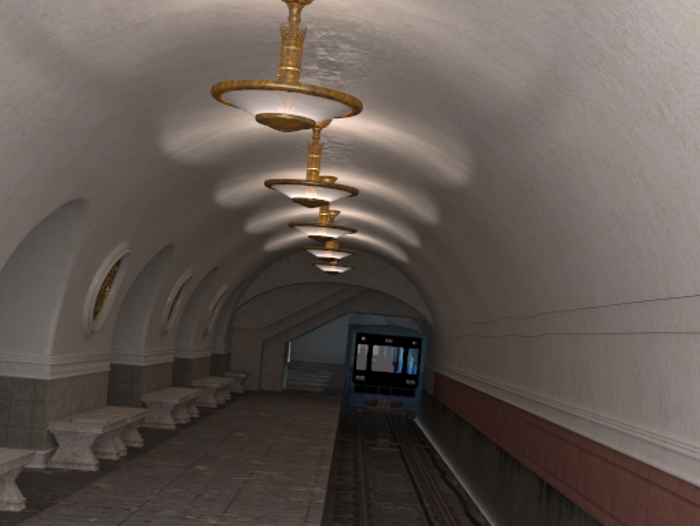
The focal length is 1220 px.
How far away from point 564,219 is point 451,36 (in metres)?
2.65

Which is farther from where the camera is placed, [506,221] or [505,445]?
[505,445]

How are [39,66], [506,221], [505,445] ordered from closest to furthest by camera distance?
[39,66] < [506,221] < [505,445]

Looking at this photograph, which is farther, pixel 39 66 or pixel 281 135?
pixel 281 135

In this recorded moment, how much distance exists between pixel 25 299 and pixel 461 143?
17.2 feet

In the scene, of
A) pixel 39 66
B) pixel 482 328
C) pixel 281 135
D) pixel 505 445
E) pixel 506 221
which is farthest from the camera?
pixel 482 328

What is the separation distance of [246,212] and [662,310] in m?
12.7

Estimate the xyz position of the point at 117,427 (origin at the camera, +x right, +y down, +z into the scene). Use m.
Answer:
(-2.74, 1.95, 14.53)

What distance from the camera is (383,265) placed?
1270 inches

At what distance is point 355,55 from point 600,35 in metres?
3.73

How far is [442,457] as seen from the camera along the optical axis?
93.1 feet

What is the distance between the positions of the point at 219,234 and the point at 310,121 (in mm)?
13059

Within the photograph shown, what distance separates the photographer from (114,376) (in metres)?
19.6

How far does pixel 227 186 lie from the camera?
17027mm

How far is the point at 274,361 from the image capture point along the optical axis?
3457cm

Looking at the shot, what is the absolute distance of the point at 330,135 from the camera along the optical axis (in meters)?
14.2

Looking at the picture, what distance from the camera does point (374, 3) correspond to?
8288 millimetres

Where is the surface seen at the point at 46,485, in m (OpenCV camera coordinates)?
(-3.01, 2.21, 12.25)

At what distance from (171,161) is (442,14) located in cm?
620

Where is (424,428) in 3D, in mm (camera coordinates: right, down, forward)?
(2253, 5026, 36714)

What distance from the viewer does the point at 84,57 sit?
8840 mm

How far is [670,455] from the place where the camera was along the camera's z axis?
8367 millimetres

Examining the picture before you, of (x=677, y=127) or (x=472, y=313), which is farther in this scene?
(x=472, y=313)
